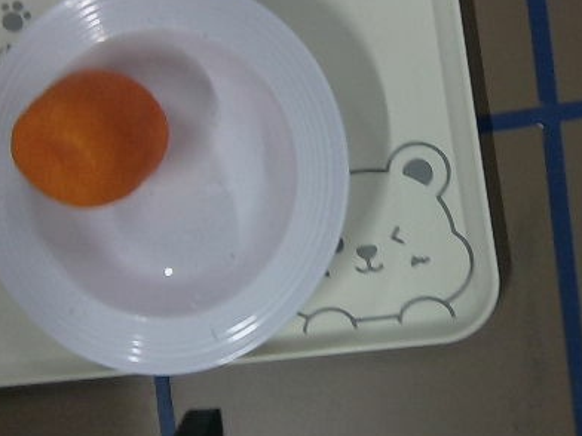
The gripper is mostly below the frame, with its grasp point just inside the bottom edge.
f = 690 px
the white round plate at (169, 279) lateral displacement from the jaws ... 0.14 meters to the left
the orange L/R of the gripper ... left
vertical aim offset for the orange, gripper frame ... 0.05 meters up
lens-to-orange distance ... 0.34 meters
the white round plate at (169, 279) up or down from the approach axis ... down
